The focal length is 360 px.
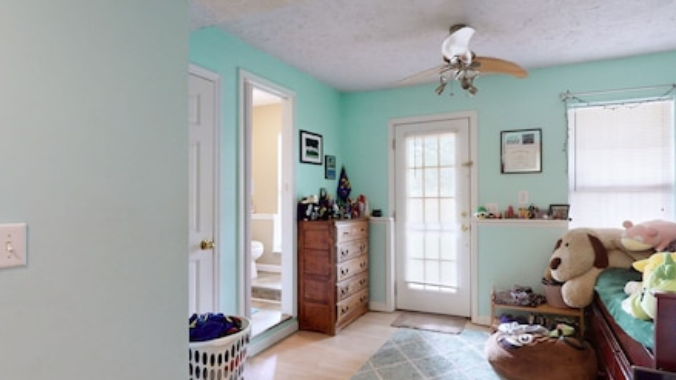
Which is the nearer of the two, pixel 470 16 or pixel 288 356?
pixel 470 16

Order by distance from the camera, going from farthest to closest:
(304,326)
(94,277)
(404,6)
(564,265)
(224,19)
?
1. (304,326)
2. (564,265)
3. (404,6)
4. (224,19)
5. (94,277)

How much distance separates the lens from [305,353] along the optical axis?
295 cm

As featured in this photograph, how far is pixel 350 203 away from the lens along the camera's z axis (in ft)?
12.9

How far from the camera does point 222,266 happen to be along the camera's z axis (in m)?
2.71

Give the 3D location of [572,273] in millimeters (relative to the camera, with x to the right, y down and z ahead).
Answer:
(1848, 655, 2644)

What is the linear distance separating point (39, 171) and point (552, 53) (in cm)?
328

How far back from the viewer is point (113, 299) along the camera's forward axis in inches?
53.7

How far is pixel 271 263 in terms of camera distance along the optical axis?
5118mm

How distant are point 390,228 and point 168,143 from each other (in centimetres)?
271

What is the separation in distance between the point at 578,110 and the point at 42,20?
3.58 m

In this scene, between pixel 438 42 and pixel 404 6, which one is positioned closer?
pixel 404 6

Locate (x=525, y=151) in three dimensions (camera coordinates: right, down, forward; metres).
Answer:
(1.78, -0.36, 3.24)

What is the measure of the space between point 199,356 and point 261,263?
3.27 metres

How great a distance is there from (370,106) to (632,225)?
2.69 meters

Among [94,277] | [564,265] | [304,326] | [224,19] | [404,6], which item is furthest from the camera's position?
[304,326]

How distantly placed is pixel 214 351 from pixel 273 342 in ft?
4.33

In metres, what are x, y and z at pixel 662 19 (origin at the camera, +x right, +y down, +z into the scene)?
(2.14, -1.12, 2.17)

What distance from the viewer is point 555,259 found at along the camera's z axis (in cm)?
277

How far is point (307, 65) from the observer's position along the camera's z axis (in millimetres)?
3342

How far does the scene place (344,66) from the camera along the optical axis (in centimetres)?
332

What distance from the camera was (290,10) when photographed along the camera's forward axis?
2.32 m

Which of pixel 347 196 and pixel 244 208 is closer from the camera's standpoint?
pixel 244 208
